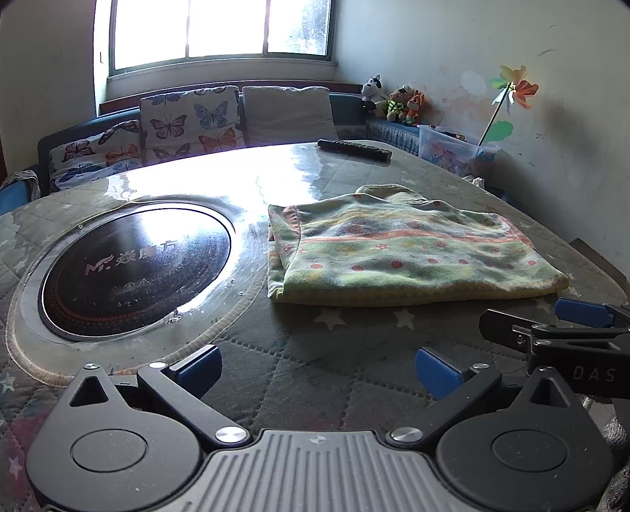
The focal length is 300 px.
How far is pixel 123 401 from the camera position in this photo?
6.3cm

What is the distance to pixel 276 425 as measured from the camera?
148 mm

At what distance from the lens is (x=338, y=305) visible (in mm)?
223

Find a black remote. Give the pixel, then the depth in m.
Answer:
(354,151), 0.622 m

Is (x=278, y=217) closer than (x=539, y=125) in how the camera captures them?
Yes

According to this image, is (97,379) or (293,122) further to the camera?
(293,122)

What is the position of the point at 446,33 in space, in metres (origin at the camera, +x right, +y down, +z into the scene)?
(0.823, -1.447, 1.408)

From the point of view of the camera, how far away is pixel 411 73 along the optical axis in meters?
1.78

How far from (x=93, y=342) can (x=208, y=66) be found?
100.96 inches

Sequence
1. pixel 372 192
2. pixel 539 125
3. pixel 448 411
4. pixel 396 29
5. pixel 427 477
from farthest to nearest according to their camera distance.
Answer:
1. pixel 396 29
2. pixel 539 125
3. pixel 372 192
4. pixel 448 411
5. pixel 427 477

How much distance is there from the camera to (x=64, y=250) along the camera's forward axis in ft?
0.93

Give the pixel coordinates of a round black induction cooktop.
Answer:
(134, 270)

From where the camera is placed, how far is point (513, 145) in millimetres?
1295

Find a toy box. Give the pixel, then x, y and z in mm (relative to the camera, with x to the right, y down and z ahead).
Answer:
(455, 153), at (730, -549, 1394)

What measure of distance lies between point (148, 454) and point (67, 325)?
234 millimetres

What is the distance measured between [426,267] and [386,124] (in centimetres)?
192.4

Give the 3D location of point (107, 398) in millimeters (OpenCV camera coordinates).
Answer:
(-60, 39, 64)

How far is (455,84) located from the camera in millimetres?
1505

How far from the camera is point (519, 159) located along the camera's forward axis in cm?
128.5

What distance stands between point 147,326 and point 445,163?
1613 mm
